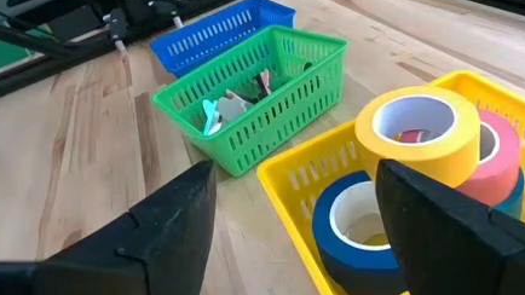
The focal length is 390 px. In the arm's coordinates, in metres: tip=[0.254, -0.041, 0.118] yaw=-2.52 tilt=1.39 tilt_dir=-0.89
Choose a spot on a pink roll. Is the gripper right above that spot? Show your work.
Pink roll: at (494, 162)
Spot straight below the gripper: below the image
Error right in the image: about 0.082 m
Error up in the image: about 0.070 m
Image right, in the arm's axes = (cos(yaw), sin(yaw)) = (cos(-2.52), sin(-2.52)) = (-0.813, -0.582)
Image up, in the arm's axes = (-sin(yaw), cos(yaw)) = (0.582, -0.813)
Move = error right * image right + error up * image up = 0.082 * (-0.813, -0.582) + 0.070 * (0.582, -0.813) = (-0.026, -0.105) m
Target = tip + move = (0.254, -0.041) + (-0.026, -0.105) = (0.228, -0.146) m
Length of the move = sqrt((-0.026)^2 + (-0.105)^2) = 0.108 m
Lined up (within 0.02 m)? 0.108 >= 0.02, so no
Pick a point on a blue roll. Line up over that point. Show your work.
Blue roll: at (355, 229)
Spot straight below the gripper: below the image
Error right in the image: about 0.007 m
Error up in the image: about 0.060 m
Image right, in the arm's axes = (cos(yaw), sin(yaw)) = (cos(-2.52), sin(-2.52)) = (-0.813, -0.582)
Image up, in the arm's axes = (-sin(yaw), cos(yaw)) = (0.582, -0.813)
Move = error right * image right + error up * image up = 0.007 * (-0.813, -0.582) + 0.060 * (0.582, -0.813) = (0.029, -0.053) m
Target = tip + move = (0.254, -0.041) + (0.029, -0.053) = (0.283, -0.094) m
Length of the move = sqrt(0.029^2 + (-0.053)^2) = 0.060 m
Lined up already (within 0.02 m)? 0.060 >= 0.02, so no
